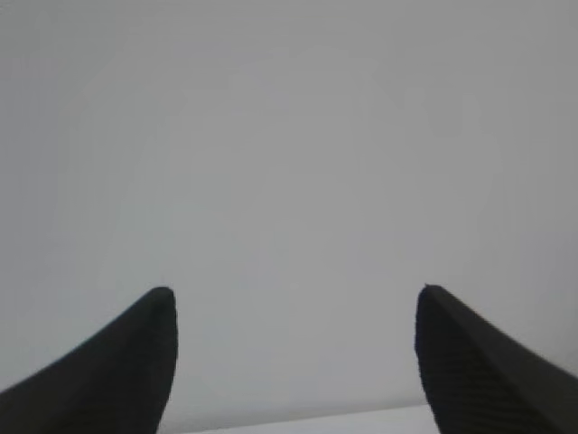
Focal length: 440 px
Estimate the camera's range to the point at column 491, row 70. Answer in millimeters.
527 millimeters

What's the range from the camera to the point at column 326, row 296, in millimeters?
538 millimeters

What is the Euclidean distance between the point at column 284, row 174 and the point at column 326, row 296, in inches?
6.7 inches

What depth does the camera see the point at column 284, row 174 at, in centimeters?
46.2 centimeters

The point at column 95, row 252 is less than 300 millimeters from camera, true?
no

